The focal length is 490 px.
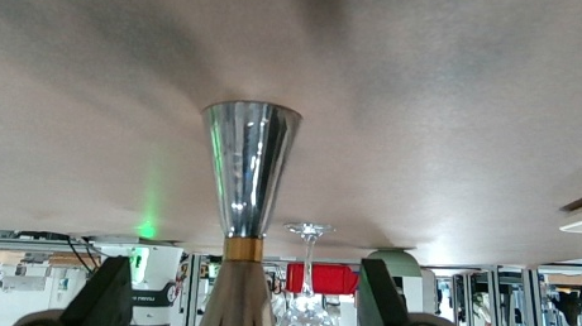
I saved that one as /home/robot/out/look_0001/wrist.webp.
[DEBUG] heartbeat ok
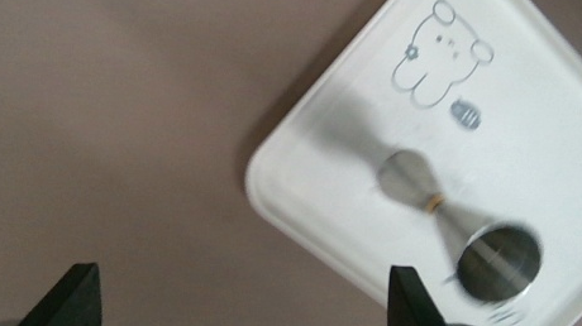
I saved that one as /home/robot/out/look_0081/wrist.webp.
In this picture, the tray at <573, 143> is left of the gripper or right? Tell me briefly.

right

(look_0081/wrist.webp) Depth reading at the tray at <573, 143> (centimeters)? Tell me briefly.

It's roughly 36.7 centimeters from the lens.

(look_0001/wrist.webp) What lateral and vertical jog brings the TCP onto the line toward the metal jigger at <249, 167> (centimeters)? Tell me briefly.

Move 0.1 centimeters right and 3.9 centimeters up to align with the metal jigger at <249, 167>.

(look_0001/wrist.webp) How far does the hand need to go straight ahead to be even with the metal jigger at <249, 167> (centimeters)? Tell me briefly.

2.5 centimeters forward.

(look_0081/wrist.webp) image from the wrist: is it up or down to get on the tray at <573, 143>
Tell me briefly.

Looks like up.

